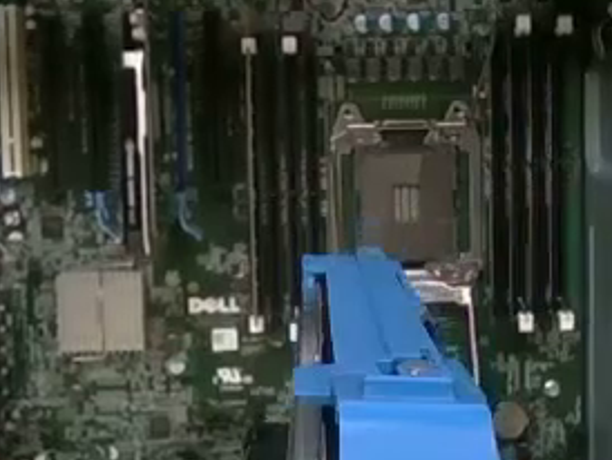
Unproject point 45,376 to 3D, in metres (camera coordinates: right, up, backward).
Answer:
(-0.137, -0.076, -0.462)

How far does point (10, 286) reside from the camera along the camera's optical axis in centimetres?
45.6

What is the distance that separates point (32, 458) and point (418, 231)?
237mm

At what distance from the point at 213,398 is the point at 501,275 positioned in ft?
0.536

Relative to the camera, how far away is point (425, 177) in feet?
1.473

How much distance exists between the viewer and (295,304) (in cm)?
45.4

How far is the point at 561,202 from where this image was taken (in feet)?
1.479

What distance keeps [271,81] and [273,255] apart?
0.089 metres

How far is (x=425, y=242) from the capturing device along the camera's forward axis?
452 millimetres

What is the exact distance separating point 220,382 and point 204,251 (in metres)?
0.070

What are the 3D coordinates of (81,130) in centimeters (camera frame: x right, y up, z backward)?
(-11.5, 5.1, -44.5)

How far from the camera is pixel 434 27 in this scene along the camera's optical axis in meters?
0.440

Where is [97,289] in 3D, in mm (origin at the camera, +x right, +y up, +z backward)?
(-108, -30, -452)

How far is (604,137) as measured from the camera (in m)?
0.435

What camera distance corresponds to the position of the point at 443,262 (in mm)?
453

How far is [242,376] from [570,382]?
173mm

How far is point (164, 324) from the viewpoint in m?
0.459

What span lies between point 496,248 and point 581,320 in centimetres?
5.9
